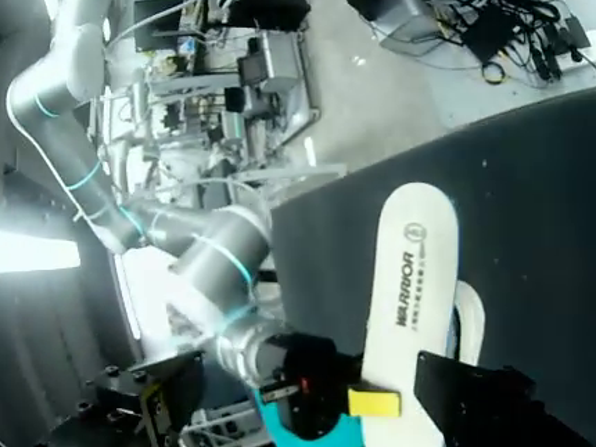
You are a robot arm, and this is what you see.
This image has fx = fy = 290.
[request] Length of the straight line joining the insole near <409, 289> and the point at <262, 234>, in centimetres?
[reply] 26.1 centimetres
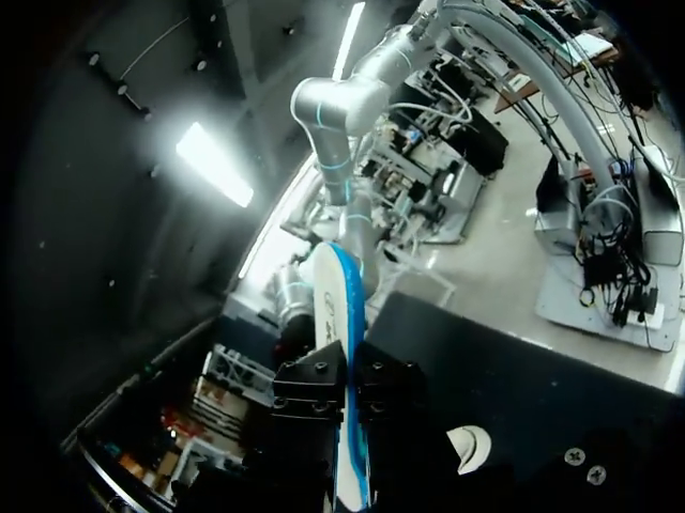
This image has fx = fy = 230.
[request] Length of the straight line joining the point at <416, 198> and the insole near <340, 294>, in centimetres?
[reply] 242.6 centimetres
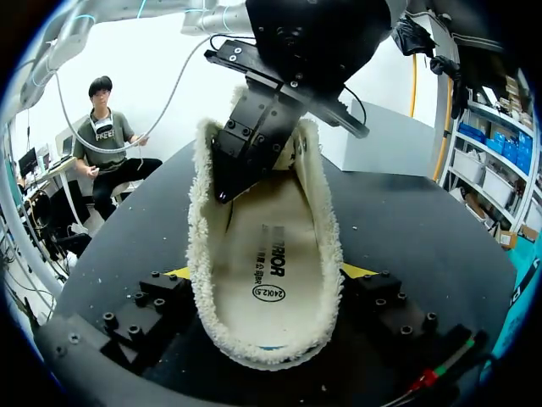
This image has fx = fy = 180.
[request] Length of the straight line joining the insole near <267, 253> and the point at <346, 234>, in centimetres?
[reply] 9.8 centimetres
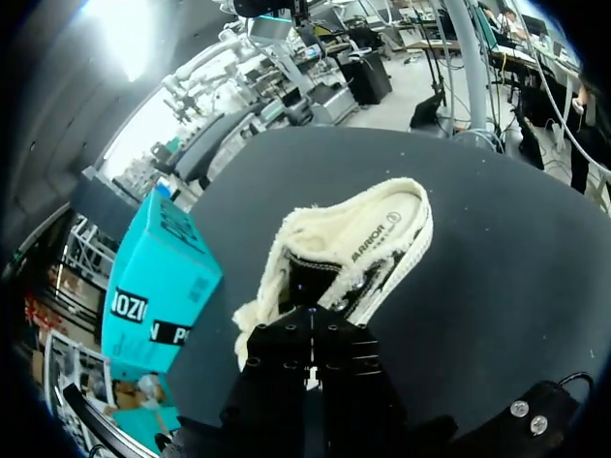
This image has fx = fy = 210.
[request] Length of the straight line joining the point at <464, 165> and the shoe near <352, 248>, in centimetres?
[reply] 19.6 centimetres
